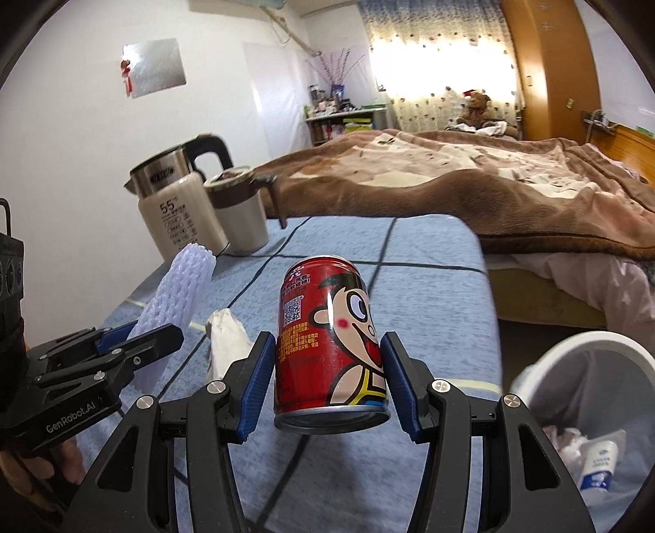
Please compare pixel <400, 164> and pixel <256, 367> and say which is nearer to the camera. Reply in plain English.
Pixel <256, 367> is in front.
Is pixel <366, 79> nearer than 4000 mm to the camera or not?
yes
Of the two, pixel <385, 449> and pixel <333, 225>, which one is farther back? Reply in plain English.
Pixel <333, 225> is more distant.
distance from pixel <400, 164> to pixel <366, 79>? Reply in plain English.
I get 1974 mm.
